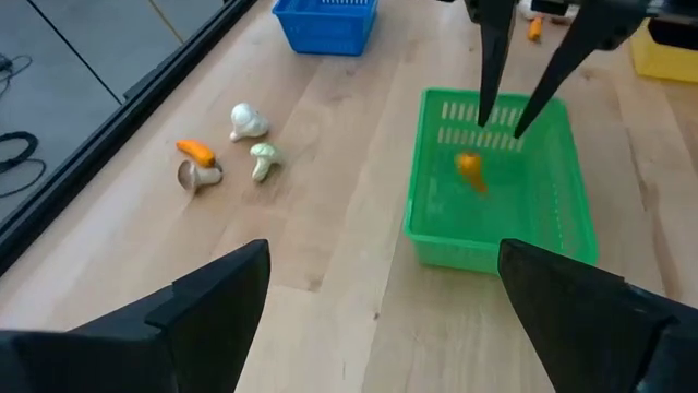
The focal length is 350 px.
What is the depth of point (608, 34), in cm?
17.6
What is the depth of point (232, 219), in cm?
30.1
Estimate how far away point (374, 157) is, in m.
0.335
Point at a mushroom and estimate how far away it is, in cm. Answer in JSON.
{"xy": [267, 154], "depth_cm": 31.5}
